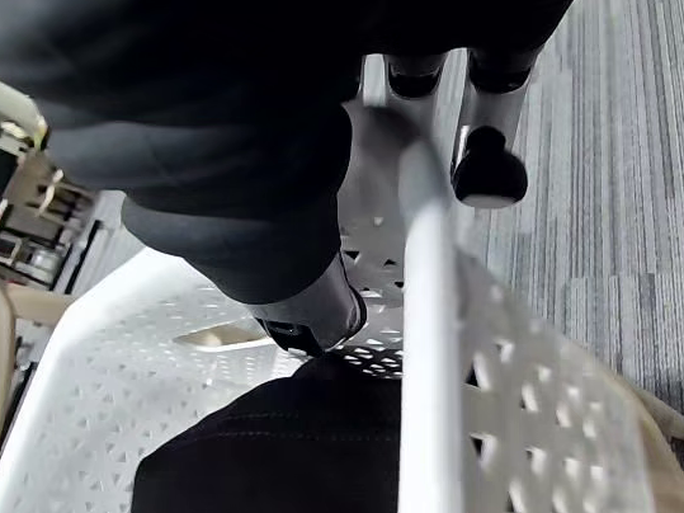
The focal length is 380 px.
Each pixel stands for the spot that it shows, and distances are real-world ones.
How far is it from pixel (638, 227) over to pixel (471, 85)? Round it.
56 centimeters.
How far is it from pixel (569, 119) over to pixel (78, 311)? Round it.
76 centimeters.
How far is it from pixel (439, 273) over to pixel (394, 318)? Round it.
7 centimeters.
i need the depth for pixel (394, 318)
Round it.
14 centimeters.
